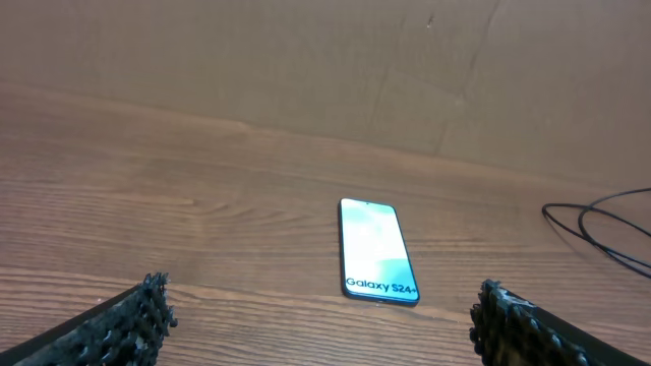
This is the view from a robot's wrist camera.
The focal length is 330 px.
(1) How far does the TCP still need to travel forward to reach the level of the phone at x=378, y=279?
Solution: Still 17.7 centimetres.
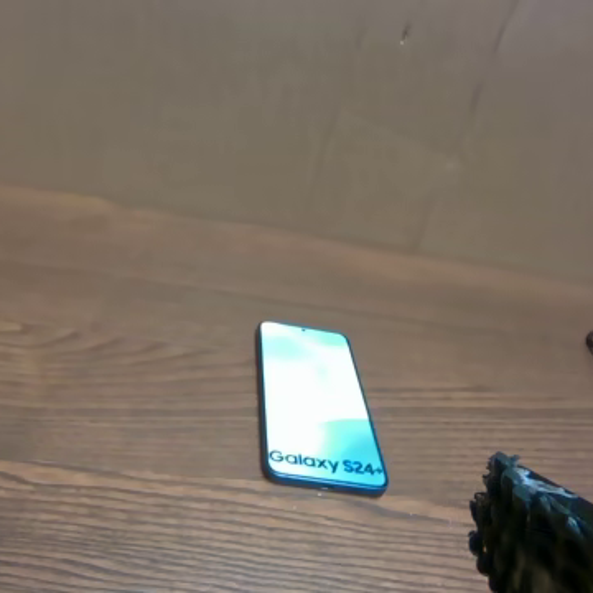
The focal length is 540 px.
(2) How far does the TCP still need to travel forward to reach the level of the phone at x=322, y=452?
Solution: Still 17.7 centimetres.
